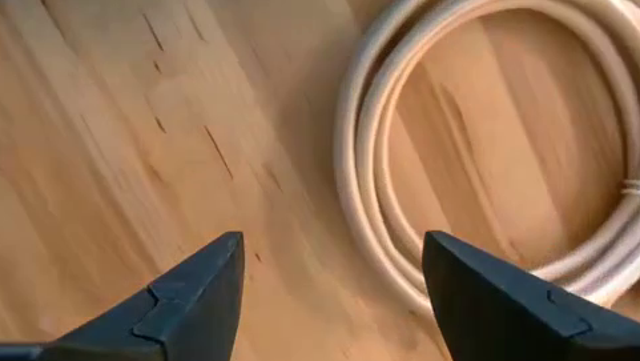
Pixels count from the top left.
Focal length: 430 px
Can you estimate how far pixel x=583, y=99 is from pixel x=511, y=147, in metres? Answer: The distance is about 0.035 metres.
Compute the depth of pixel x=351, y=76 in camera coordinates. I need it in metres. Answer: Estimated at 0.147 metres.
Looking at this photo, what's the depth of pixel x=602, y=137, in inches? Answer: Roughly 6.9 inches.
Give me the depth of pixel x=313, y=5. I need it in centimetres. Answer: It's 14.4 centimetres away.
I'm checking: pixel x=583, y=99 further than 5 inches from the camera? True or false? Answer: True.
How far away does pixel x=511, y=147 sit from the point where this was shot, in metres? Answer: 0.167 metres or so.
